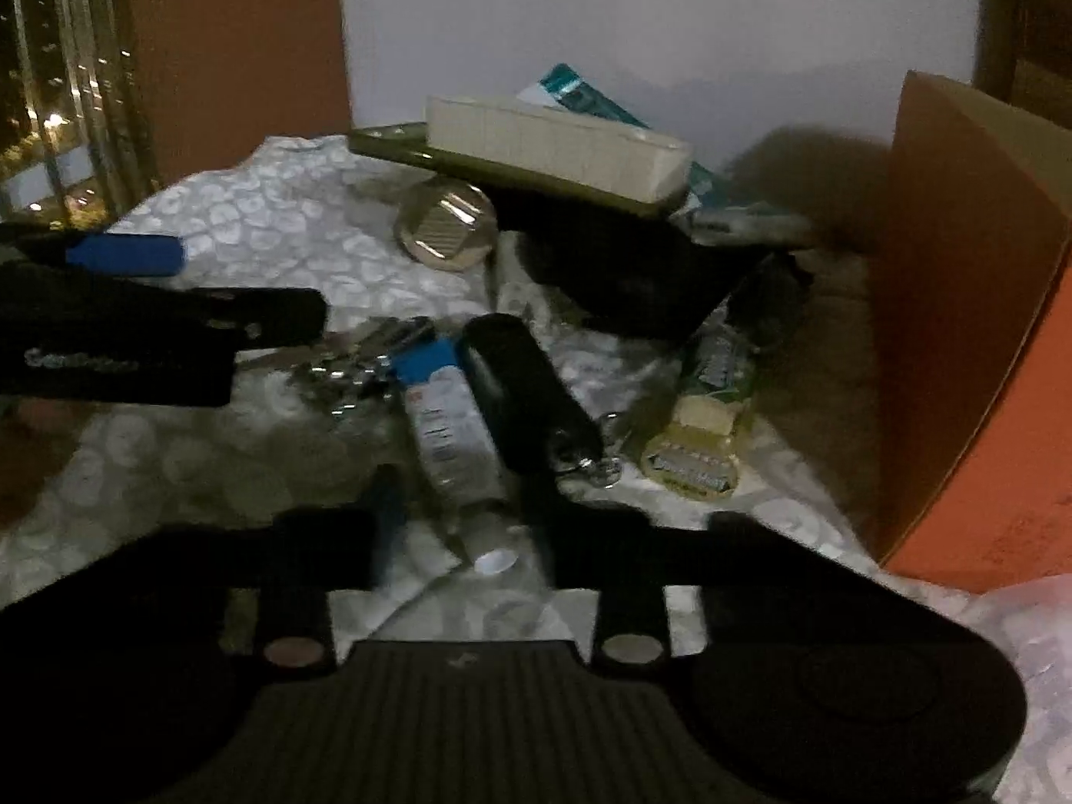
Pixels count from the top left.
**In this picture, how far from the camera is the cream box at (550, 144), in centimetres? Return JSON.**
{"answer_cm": 22.1}

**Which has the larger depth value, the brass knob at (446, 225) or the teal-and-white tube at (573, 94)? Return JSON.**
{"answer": "teal-and-white tube"}

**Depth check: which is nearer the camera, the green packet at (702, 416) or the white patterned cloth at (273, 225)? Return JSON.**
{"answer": "green packet"}

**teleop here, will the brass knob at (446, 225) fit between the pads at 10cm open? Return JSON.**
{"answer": true}

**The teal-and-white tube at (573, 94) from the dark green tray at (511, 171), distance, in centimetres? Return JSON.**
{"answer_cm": 13.1}

